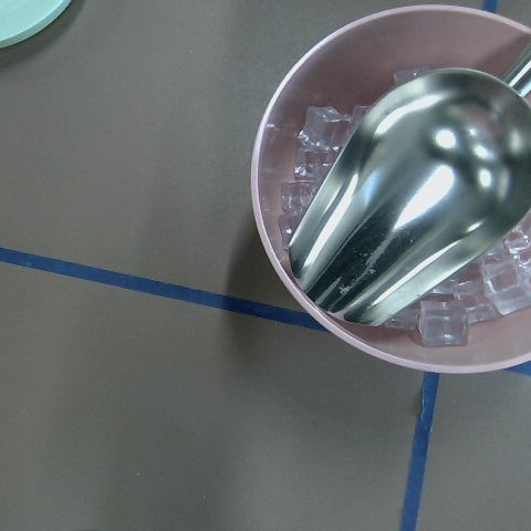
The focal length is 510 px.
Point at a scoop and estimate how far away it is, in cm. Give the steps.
Location: (438, 172)
Edge pixels: (392, 90), (499, 240)
Apparent span = √((499 − 392)² + (240 − 90)²) = 184 px
True span ≈ 9.7 cm
Distance from the camera = focal length × true span / apparent span = 510 × 9.7 / 184 = 26.9 cm
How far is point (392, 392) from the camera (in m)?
0.35
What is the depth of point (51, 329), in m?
0.36
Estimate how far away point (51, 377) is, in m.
0.36
